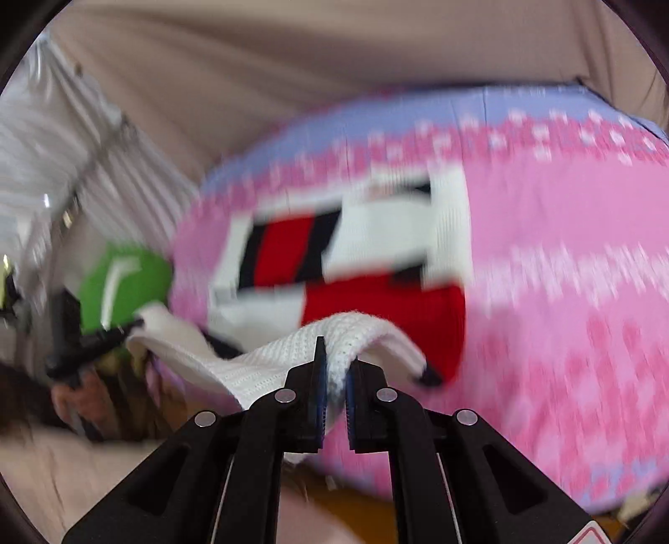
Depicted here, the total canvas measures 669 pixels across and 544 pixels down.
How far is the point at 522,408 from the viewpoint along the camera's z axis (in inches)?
8.20

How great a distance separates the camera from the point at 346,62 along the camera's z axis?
17.49 inches

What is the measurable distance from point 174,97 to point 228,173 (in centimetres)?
37.6

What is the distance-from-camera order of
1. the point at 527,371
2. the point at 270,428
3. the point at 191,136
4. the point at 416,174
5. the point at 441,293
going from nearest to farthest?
the point at 270,428
the point at 527,371
the point at 441,293
the point at 416,174
the point at 191,136

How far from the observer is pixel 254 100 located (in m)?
0.635

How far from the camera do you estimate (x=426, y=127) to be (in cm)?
42.3

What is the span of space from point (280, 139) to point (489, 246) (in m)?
0.705

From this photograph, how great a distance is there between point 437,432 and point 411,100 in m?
0.649

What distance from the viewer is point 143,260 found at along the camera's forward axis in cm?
66.8

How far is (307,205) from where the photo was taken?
512mm

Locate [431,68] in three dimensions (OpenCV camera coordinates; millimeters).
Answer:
(211, -462, 392)

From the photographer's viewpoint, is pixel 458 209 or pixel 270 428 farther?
pixel 458 209

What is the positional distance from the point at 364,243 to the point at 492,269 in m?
0.195

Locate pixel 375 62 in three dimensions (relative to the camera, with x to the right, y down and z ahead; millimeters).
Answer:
(93, -492, 422)

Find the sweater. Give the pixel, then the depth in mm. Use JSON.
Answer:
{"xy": [347, 260], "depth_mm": 405}

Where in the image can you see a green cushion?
(121, 285)

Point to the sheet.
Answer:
(565,260)

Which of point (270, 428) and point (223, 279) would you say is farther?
point (223, 279)

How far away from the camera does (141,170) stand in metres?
0.694

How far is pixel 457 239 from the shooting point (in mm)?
321
